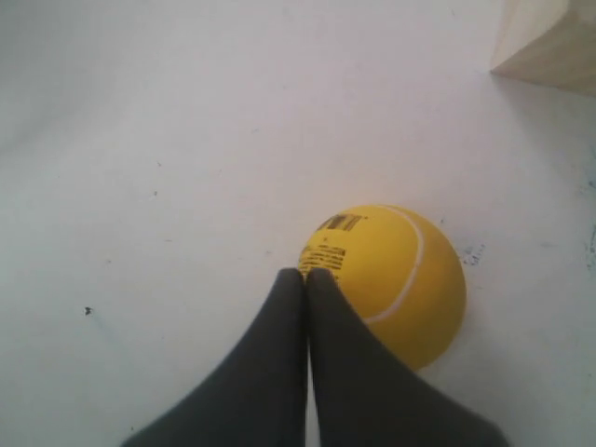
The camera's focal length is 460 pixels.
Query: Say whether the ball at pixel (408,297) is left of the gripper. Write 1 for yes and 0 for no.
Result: 0
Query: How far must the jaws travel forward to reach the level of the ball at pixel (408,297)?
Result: 1.7 cm.
